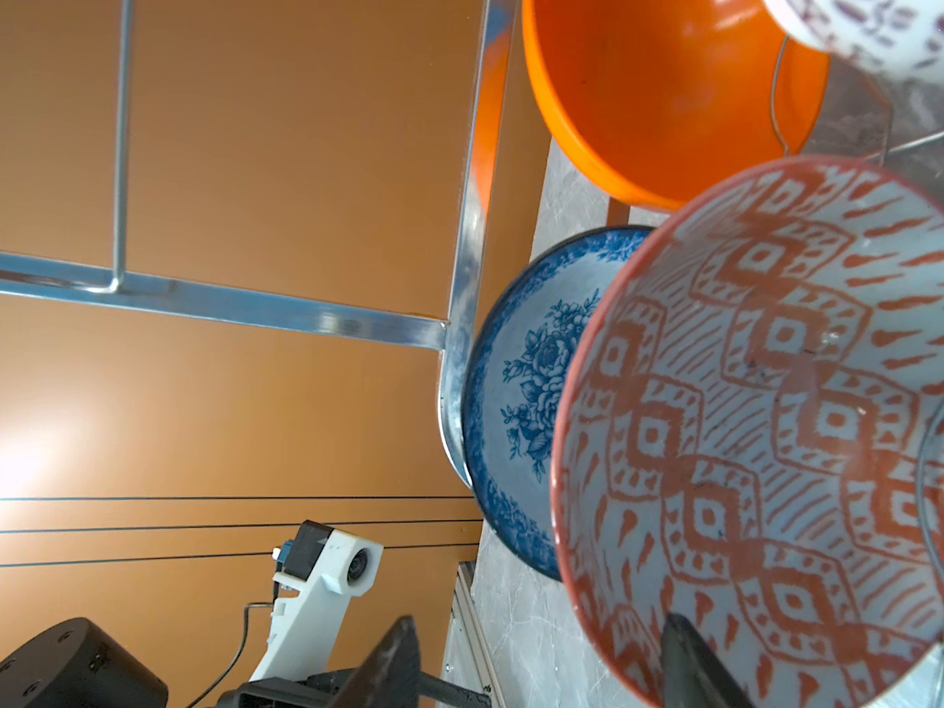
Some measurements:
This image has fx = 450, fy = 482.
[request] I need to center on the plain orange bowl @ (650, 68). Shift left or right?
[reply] Right.
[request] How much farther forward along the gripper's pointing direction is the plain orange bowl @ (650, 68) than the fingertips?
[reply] 14.4cm.
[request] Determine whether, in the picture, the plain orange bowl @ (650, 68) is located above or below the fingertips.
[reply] Above.
